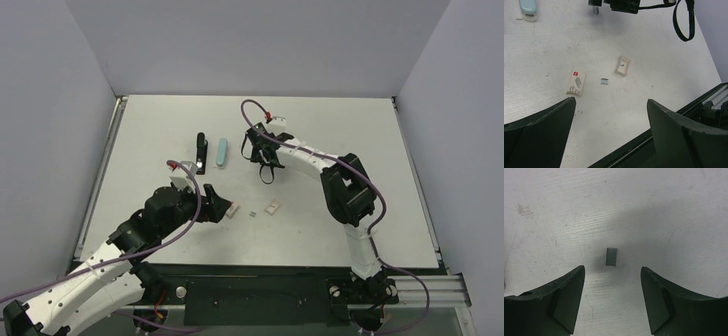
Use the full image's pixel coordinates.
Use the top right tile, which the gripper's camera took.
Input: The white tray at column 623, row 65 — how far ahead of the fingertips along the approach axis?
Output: Roughly 20.5 centimetres.
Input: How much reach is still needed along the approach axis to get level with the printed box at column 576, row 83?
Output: Roughly 11.0 centimetres.
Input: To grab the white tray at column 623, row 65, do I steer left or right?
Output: That's right.
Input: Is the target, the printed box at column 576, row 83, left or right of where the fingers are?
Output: The answer is left.
